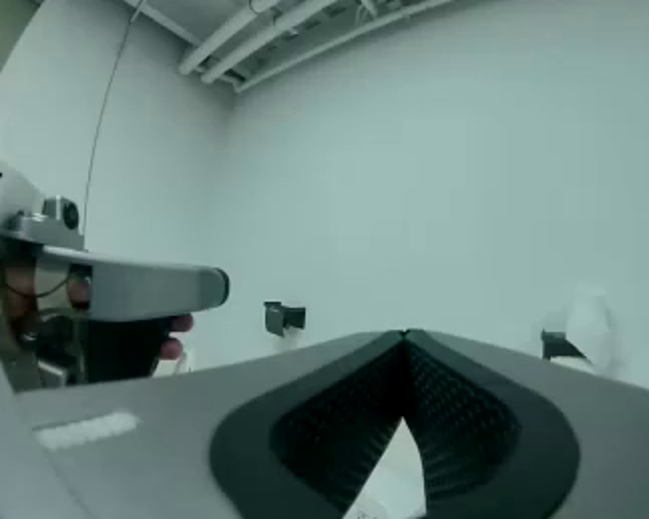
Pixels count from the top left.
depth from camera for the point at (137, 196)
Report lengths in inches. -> 78.1 inches
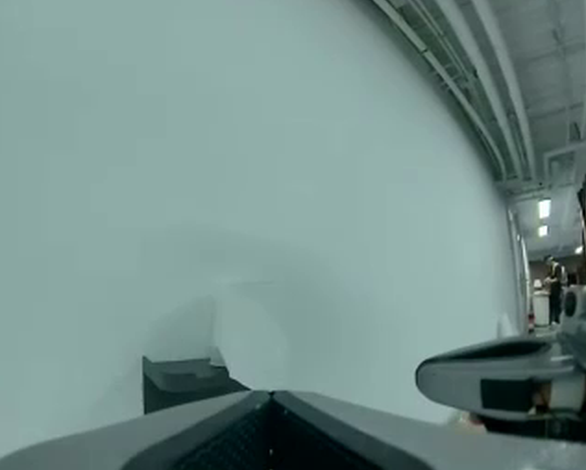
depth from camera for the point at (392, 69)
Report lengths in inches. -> 45.9 inches
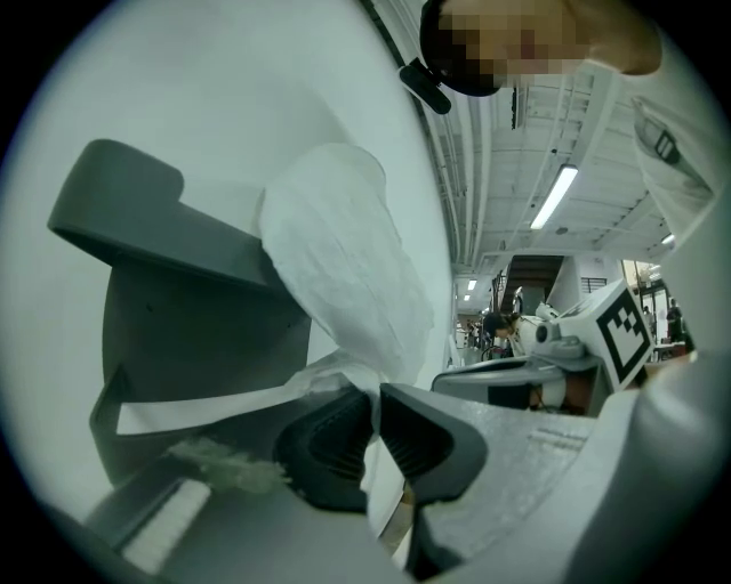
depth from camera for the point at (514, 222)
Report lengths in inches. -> 84.1 inches
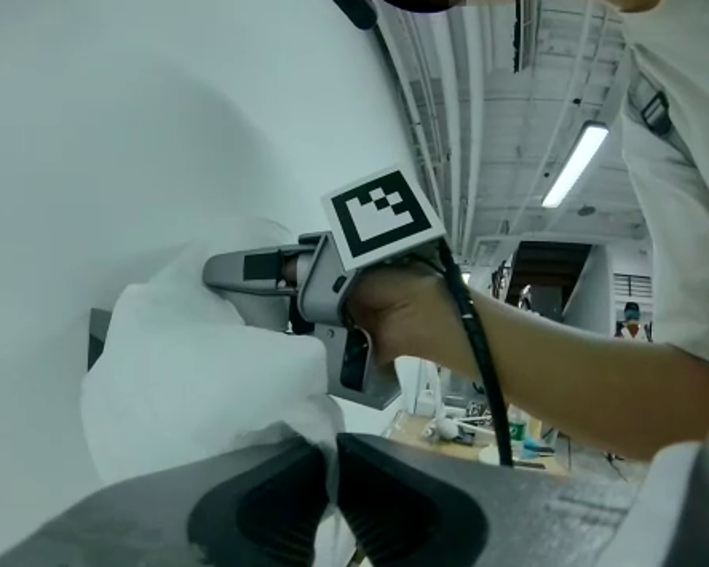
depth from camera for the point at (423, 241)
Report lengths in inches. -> 5.3 inches
